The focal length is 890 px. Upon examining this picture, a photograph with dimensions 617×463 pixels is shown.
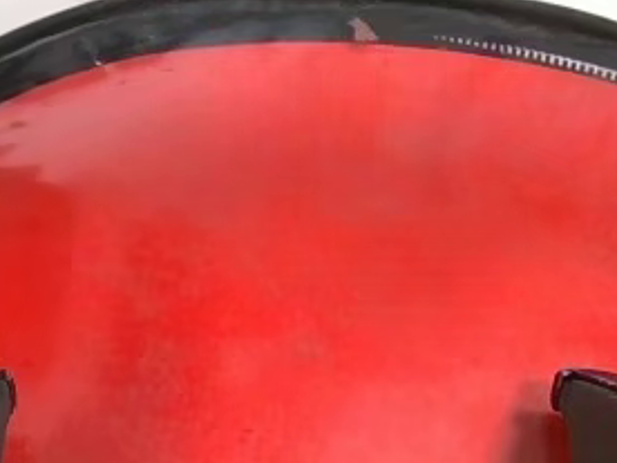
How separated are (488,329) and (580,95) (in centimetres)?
5.4

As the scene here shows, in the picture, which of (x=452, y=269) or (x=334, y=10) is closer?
(x=452, y=269)

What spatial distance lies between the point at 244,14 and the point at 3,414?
0.355ft

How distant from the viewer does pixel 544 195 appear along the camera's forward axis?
0.139 metres

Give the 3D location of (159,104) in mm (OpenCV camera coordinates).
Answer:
(-28, -23, 163)

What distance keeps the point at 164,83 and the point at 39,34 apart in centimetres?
3.3

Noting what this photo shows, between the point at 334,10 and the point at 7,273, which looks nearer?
the point at 7,273

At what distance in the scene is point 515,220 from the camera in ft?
0.444

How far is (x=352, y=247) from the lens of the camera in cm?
13.3

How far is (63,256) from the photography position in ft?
0.437

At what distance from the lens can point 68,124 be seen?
159 mm

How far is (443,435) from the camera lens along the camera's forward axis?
0.108 metres

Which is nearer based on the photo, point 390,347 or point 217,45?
point 390,347

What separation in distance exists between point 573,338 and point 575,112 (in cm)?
4.8

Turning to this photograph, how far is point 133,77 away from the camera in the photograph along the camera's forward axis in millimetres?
169

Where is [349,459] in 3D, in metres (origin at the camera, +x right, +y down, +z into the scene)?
(0.005, 0.028, 0.106)

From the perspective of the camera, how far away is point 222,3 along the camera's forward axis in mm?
183

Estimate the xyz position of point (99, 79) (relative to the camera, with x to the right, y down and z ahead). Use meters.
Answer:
(-0.040, -0.029, 0.169)

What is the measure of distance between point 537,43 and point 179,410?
9.7 cm

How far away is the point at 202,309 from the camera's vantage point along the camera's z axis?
124 millimetres
